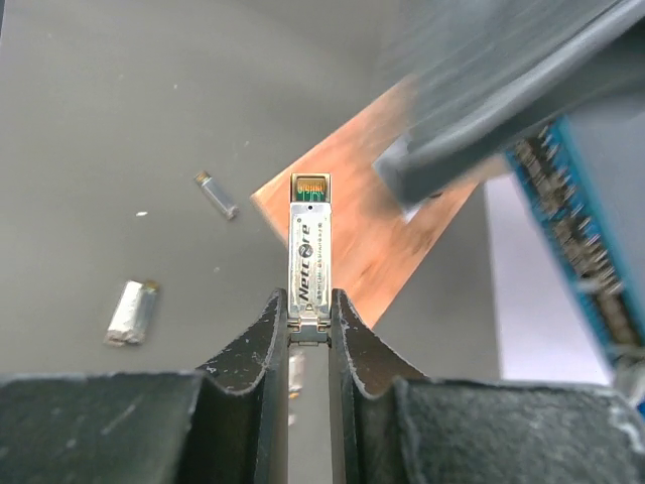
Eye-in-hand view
Of point column 261, row 211 and point column 597, row 117, the camera is closer to point column 597, row 117.
Of point column 533, row 245 and point column 228, row 341, nearest the camera position is point column 228, row 341.
As far as I can tell, point column 520, row 88 is 8.2 centimeters from the camera.
Point column 254, row 308 appears at a camera distance of 42.3 centimeters.
From the viewpoint of this photo, point column 10, row 169 is 31.9 centimeters away.
Point column 228, row 341 and point column 10, row 169 sit about 24.0 centimeters from each other.
The estimated distance from point column 533, row 245 to point column 254, row 308 is 48.8 centimeters.
